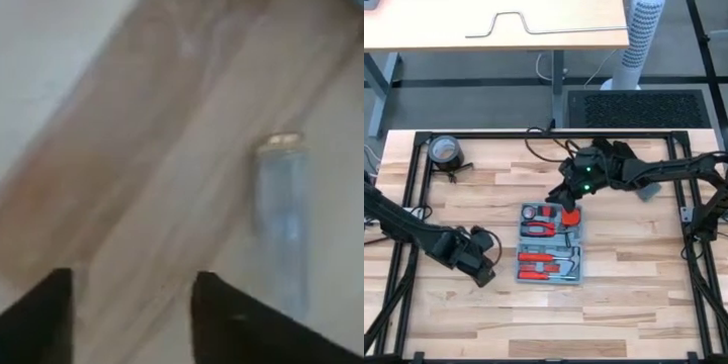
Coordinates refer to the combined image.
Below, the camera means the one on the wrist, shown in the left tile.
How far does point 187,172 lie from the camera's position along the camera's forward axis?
147mm

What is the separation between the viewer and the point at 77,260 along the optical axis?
0.139 m

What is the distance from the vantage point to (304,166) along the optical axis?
0.510ft

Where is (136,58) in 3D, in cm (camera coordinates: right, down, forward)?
(-1.4, -3.6, 14.3)

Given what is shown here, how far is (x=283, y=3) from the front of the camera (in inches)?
6.04

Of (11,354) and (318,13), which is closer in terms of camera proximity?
(11,354)

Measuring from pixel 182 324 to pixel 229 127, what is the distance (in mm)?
60

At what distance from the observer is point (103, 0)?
14.1 cm

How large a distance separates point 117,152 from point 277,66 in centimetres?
5.4

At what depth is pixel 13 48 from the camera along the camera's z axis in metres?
0.135

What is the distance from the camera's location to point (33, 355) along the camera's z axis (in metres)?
0.062

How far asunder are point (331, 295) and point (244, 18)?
0.087 meters

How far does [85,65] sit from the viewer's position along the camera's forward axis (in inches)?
5.50

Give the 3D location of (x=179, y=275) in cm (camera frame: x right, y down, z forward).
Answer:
(-0.1, 2.8, 14.7)

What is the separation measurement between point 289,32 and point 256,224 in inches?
2.27

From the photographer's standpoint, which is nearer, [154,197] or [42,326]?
[42,326]

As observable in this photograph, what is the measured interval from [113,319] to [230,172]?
0.056 m

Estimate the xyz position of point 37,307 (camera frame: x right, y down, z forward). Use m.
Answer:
(-0.024, 0.021, 0.078)

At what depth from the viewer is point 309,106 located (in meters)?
0.156

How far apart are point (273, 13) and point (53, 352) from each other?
121mm

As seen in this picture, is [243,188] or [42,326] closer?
[42,326]
